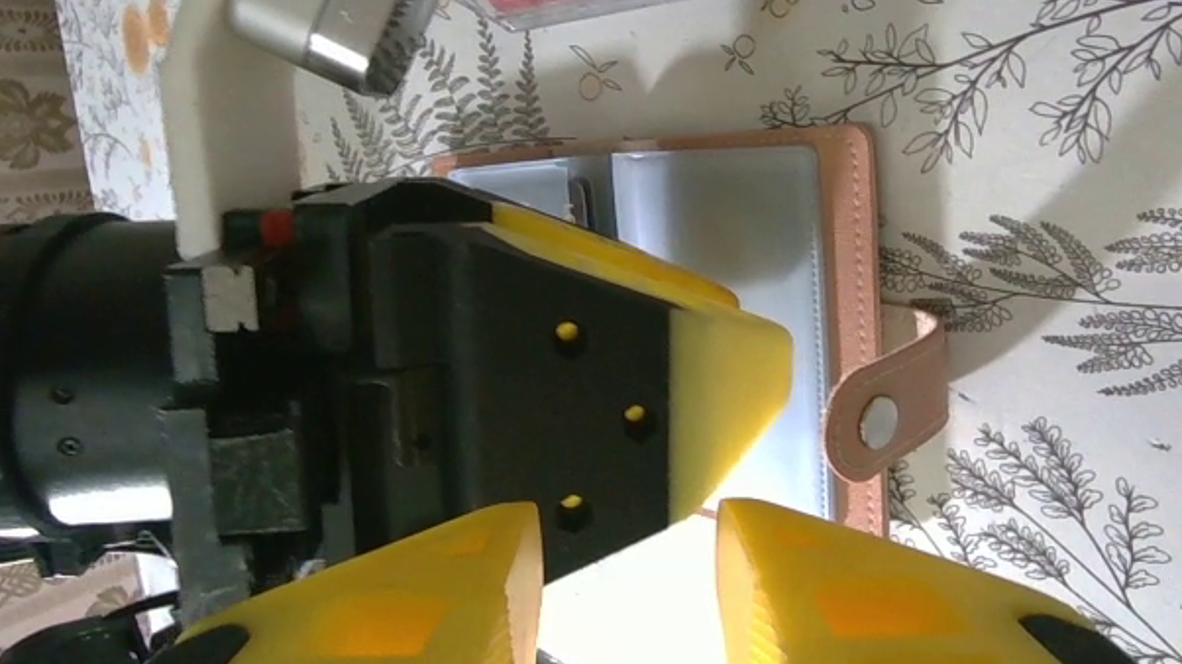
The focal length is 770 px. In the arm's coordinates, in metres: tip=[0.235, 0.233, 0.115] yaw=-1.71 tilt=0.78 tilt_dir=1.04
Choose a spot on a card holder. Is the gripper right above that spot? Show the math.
Card holder: at (878, 409)
Spot straight below the gripper: (855, 399)
Gap right in the picture ≈ 0.002 m
Gap up in the picture ≈ -0.003 m
Picture right, in the arm's axes = (cos(yaw), sin(yaw)) = (cos(-1.71), sin(-1.71)) = (-0.139, -0.990)
Picture up, in the arm's axes = (-sin(yaw), cos(yaw)) = (0.990, -0.139)
Move = gap right × picture right + gap up × picture up = 0.002 × (-0.139, -0.990) + (-0.003) × (0.990, -0.139) = (-0.003, -0.002) m
Goal = tip + move = (0.235, 0.233) + (-0.003, -0.002) = (0.232, 0.231) m
Length of the move = √((-0.003)² + (-0.002)²) = 0.004 m
Lined up (within 0.02 m)? 0.004 < 0.02, so yes
